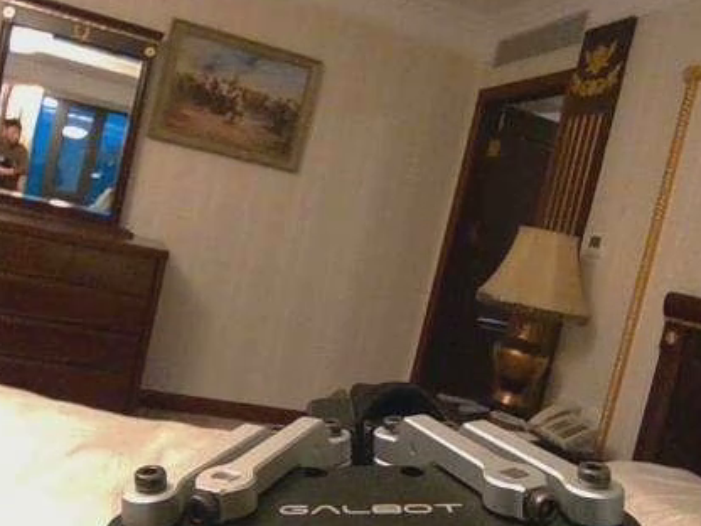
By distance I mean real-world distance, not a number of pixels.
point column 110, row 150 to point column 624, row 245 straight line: 2.29m
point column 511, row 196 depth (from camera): 3.41m
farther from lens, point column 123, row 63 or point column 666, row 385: Point column 123, row 63
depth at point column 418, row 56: 3.61m
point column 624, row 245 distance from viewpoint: 2.52m
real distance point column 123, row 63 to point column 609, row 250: 2.29m
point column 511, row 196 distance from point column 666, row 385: 1.46m
